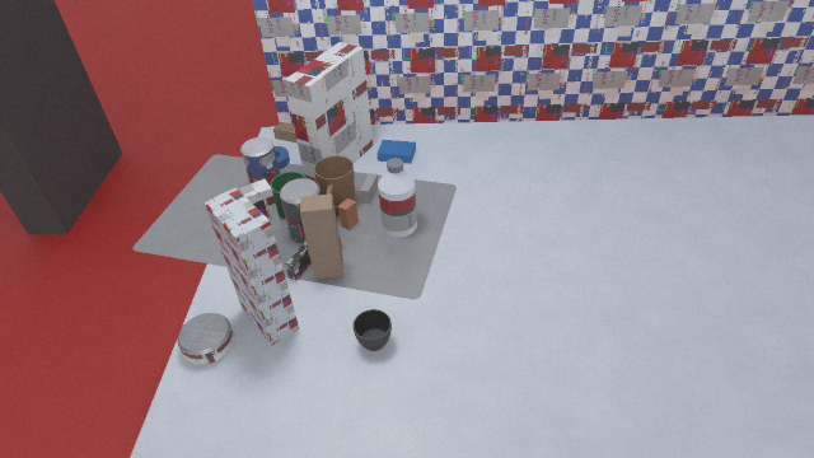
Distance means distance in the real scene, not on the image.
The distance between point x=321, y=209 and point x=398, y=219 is 7.6 in.
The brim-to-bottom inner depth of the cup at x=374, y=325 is 1.5 in.
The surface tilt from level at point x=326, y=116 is 90 deg.
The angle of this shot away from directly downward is 48 deg.
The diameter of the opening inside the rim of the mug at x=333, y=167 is 2.9 in.
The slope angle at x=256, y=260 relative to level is 90 deg.
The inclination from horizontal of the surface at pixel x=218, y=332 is 1 deg.
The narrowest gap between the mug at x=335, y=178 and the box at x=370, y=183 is 0.4 in.
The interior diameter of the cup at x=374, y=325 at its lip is 2.2 in.
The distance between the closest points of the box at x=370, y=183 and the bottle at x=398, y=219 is 2.2 in.
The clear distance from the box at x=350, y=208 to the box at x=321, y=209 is 3.2 in.
